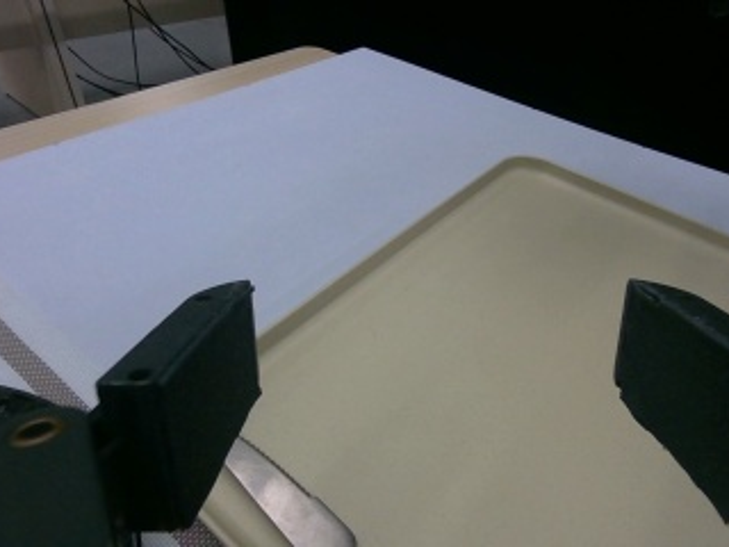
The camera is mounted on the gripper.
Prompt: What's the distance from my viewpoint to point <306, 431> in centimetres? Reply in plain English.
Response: It's 23.8 centimetres away.

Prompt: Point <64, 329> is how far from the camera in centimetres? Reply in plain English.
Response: The depth is 28.3 centimetres.

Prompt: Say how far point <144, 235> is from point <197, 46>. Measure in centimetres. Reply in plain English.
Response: Just about 205.3 centimetres.

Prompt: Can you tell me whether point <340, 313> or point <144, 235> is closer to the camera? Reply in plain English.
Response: Point <340, 313> is nearer.

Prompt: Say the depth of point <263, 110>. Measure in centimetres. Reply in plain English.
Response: Point <263, 110> sits about 50.9 centimetres away.

